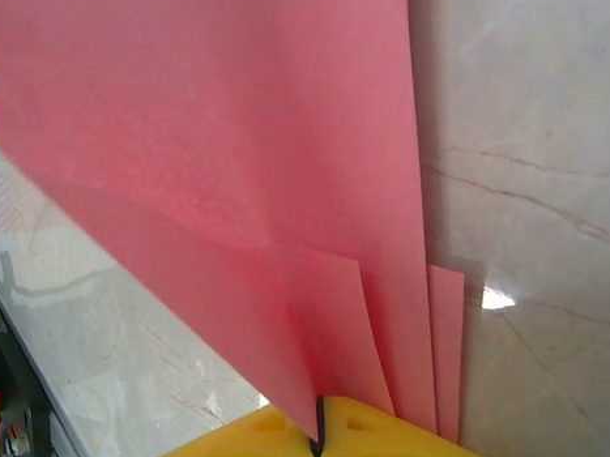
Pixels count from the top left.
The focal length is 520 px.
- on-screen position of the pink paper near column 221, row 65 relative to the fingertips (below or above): above
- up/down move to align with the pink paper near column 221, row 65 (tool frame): 59 millimetres up
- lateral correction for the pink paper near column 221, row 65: 17 millimetres to the left
